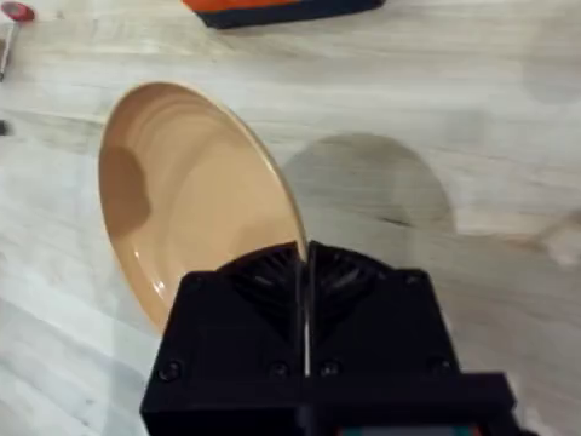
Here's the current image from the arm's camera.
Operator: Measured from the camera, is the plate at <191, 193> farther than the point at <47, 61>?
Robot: No.
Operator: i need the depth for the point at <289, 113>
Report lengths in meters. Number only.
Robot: 0.432
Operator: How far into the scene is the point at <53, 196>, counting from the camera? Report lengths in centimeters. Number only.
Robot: 62.1
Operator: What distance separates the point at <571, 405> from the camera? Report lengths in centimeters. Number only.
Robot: 29.9
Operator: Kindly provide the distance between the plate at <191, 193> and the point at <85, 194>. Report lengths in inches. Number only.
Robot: 16.1
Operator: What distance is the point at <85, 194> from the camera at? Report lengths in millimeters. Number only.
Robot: 586
